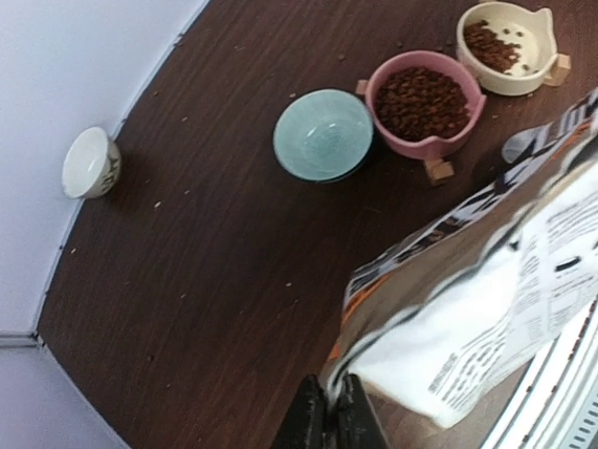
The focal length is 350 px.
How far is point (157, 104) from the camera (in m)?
0.537
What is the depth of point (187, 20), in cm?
58.5
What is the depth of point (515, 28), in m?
0.383
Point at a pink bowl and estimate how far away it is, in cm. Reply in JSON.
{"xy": [432, 149], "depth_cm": 34.9}
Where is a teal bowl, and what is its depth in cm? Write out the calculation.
Position in the image: (324, 131)
Opposite edges: (301, 178), (344, 92)
Size in pixels = √((344 - 301)² + (178 - 92)²) = 96 px
Physical size ≈ 10.9 cm
Distance from the camera = focal length · physical size / size in pixels = 350 · 10.9 / 96 = 39.7 cm
